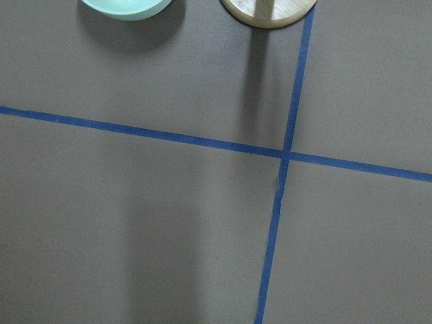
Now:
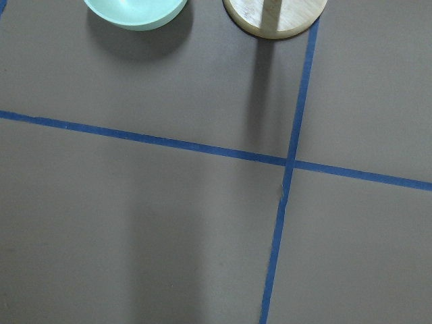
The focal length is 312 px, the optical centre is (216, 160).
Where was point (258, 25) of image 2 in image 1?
[252, 14]
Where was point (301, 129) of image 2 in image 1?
[297, 120]
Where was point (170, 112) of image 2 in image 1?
[163, 104]
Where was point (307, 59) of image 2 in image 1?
[302, 49]
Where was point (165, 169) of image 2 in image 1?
[158, 163]
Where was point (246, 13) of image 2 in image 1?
[239, 2]
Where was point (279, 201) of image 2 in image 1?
[275, 194]
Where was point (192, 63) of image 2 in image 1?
[185, 54]
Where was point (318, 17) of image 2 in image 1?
[314, 6]
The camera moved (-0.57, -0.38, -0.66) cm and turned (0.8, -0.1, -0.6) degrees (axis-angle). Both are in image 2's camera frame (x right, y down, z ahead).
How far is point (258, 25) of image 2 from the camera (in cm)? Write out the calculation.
Same point in image 1: (252, 14)
Lens distortion: small
Without the rotation = (252, 14) rotated by (-0.8, 0.1, 0.6) degrees = (254, 20)
Shift in y = 20 - 25 = -5 px, too small to triangulate
Depth ≈ 38.3 cm
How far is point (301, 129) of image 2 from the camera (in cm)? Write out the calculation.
Same point in image 1: (297, 120)
Lens distortion: small
Without the rotation = (297, 120) rotated by (-0.8, 0.1, 0.6) degrees = (298, 125)
Shift in y = 125 - 129 = -4 px, too small to triangulate
Depth ≈ 38.9 cm
